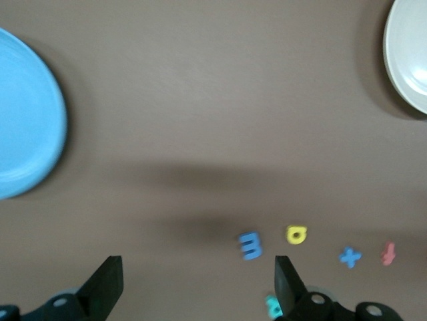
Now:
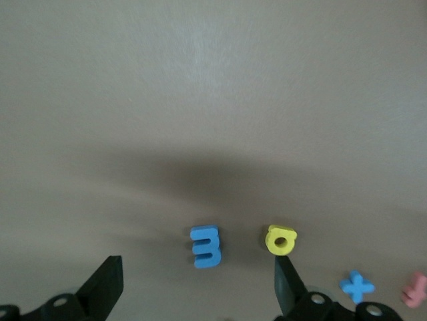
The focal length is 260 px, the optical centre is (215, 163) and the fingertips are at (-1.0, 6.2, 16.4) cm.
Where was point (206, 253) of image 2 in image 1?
[250, 249]
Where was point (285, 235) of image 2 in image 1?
[299, 230]
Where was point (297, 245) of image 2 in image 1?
[308, 235]
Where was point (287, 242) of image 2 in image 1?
[301, 235]
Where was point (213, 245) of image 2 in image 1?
[255, 243]
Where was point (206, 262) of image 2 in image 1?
[251, 255]
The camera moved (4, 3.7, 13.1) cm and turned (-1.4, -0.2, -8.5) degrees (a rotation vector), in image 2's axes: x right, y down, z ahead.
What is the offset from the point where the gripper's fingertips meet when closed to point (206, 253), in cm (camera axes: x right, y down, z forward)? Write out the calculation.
In image 1: (250, 249)
Lens distortion: small
Without the rotation = (250, 249) rotated by (1.4, 0.2, 8.5) degrees = (238, 246)
Parallax in x = 238 - 206 = 32 px
Pixels from centre = 238 - 215 = 23 px
Depth = (focal length * move right - pixels from centre * move ahead) / parallax = (260 * 4 - 23 * 13.1) / 32 = (1040 - 301.3) / 32 = 738.7 / 32 = 23.1 cm
Right of the camera = (x - centre x) * depth / focal length = (206 - 215) * 23.1 / 260 = -0.8 cm
Down from the camera = (y - centre y) * depth / focal length = (253 - 163) * 23.1 / 260 = 8.0 cm
Offset = (right, down, depth) - fingertips = (-0.8, 8.0, 23.1) - (-1.0, 6.2, 16.4) = (0.2, 1.8, 6.7) cm
Between the fingers? no
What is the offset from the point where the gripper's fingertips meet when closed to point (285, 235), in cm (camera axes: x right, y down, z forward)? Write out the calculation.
In image 1: (299, 230)
Lens distortion: small
Without the rotation = (299, 230) rotated by (1.4, 0.2, 8.5) degrees = (289, 235)
Parallax in x = 289 - 285 = 4 px, too small to triangulate
Depth ≈ 22.5 cm
Right of the camera = (x - centre x) * depth / focal length = (285 - 215) * 22.5 / 260 = 6.1 cm
Down from the camera = (y - centre y) * depth / focal length = (235 - 163) * 22.5 / 260 = 6.2 cm
Offset = (right, down, depth) - fingertips = (6.1, 6.2, 22.5) - (-1.0, 6.2, 16.4) = (7.1, 0.0, 6.1) cm
Between the fingers? no
